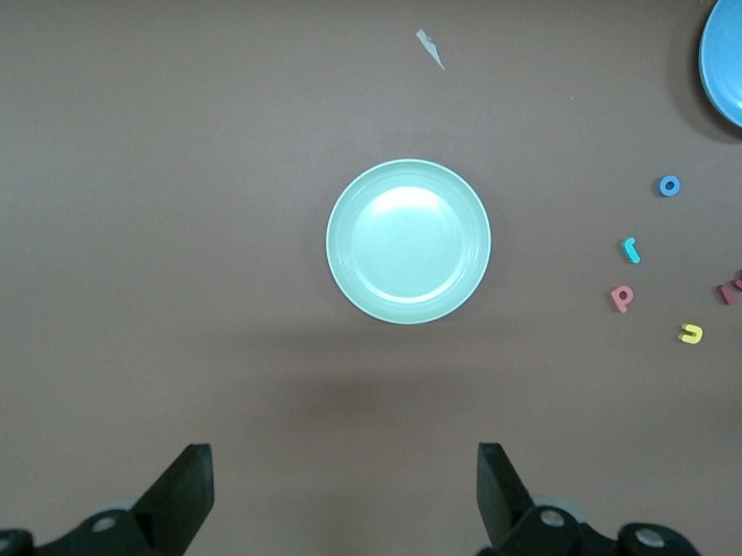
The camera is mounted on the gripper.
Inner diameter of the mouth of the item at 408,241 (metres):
0.186 m
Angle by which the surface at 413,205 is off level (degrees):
0 degrees
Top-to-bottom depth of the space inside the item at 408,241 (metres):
0.019 m
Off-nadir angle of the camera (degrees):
6 degrees
